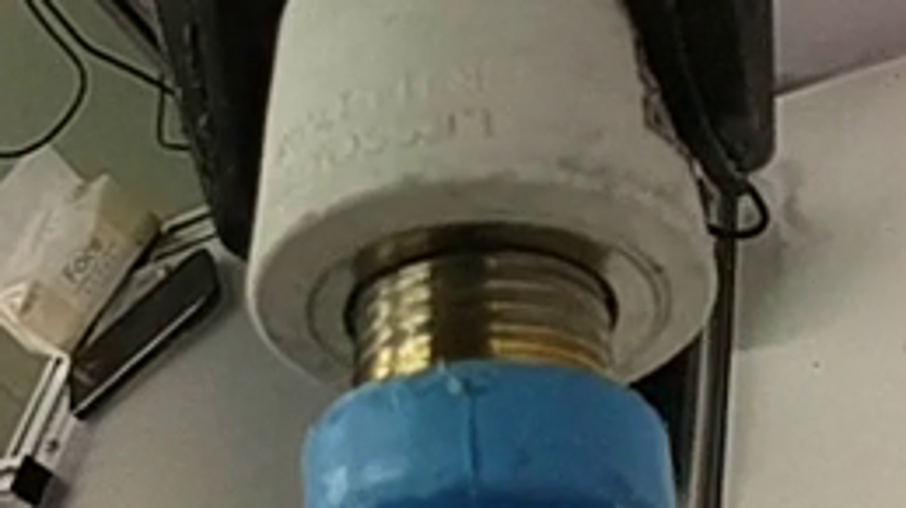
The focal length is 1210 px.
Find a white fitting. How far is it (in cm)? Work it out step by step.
Position in the image: (466, 85)
Edges: (271, 106), (659, 106)
Size in pixels = 659 - 271 = 388 px
Real size ≈ 3.0 cm
Depth = focal length · real size / size in pixels = 1210 · 3.0 / 388 = 9.4 cm
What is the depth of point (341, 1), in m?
0.094
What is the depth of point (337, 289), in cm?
9.1
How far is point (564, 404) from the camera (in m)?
0.078
